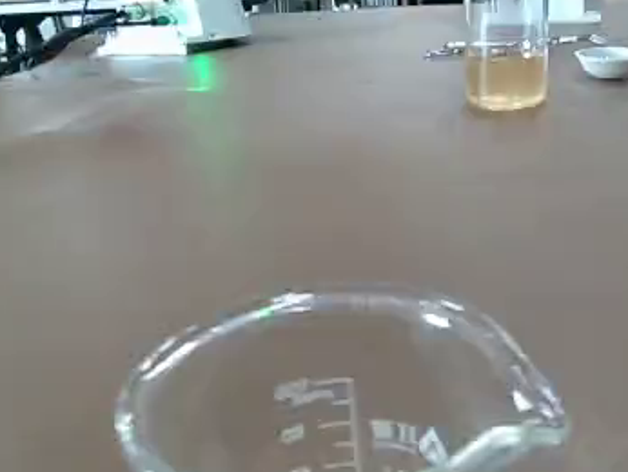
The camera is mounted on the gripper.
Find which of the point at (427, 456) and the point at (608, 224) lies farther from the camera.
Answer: the point at (608, 224)
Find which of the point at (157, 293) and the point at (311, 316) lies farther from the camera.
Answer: the point at (157, 293)
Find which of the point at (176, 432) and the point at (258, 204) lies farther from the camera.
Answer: the point at (258, 204)
